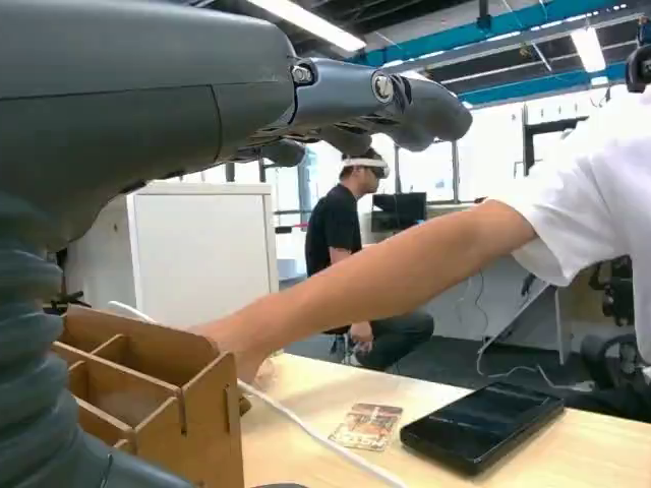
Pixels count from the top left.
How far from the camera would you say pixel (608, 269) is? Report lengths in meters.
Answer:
1.550
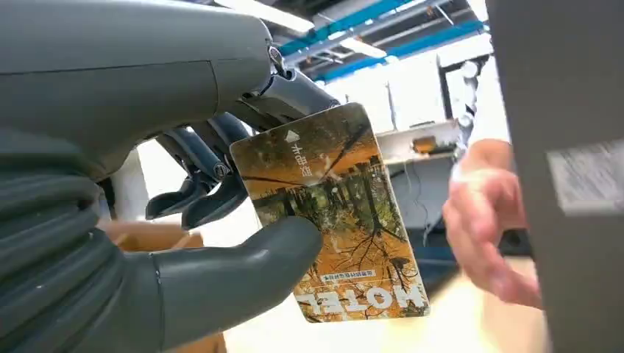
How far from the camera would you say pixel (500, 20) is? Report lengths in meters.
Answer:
0.132
